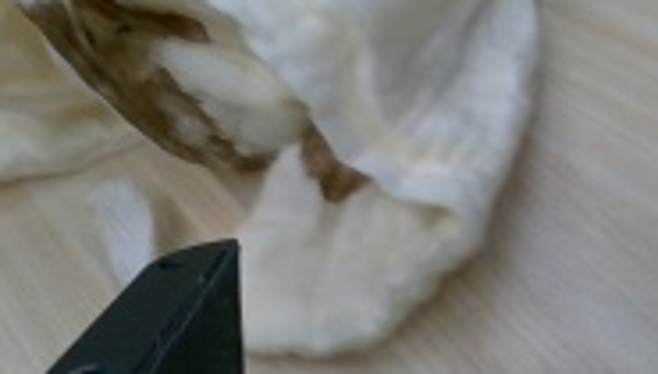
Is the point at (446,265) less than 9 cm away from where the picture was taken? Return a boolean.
False

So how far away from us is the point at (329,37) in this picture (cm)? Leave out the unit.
12.9

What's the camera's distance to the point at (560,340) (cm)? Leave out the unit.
12.5

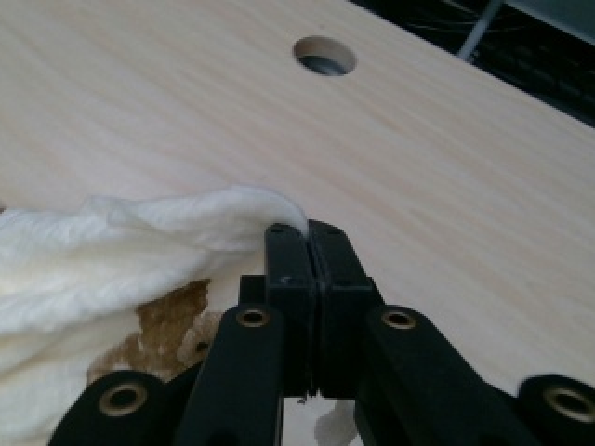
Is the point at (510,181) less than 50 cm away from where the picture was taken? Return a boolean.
True

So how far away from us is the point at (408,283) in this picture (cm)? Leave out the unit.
21.7

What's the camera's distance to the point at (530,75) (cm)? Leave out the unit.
159.7

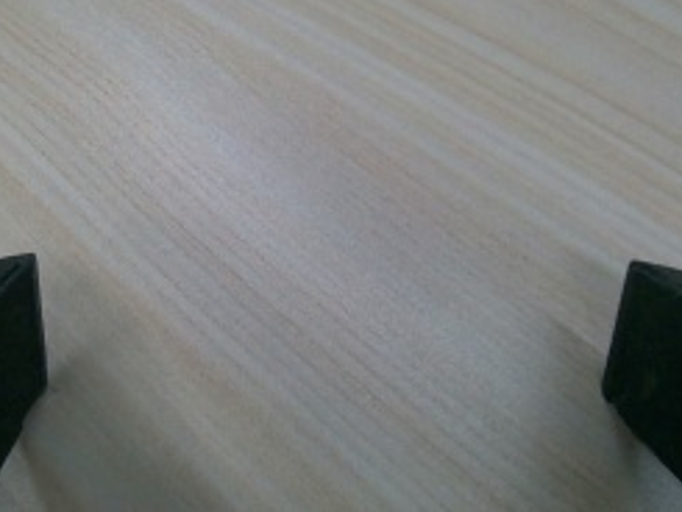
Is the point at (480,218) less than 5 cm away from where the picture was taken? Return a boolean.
False

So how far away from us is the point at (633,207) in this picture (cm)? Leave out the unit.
12.2

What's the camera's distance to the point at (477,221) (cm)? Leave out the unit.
11.6

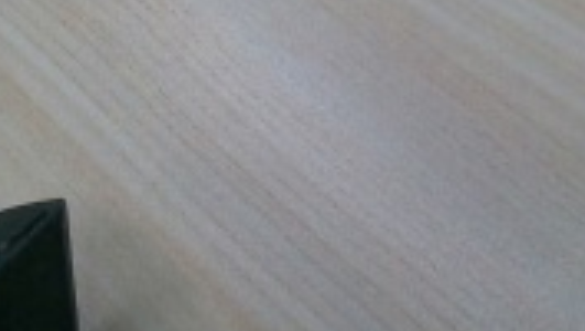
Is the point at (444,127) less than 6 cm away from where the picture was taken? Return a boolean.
False

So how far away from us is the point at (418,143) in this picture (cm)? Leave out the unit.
11.3

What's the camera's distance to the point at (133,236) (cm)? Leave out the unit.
10.8

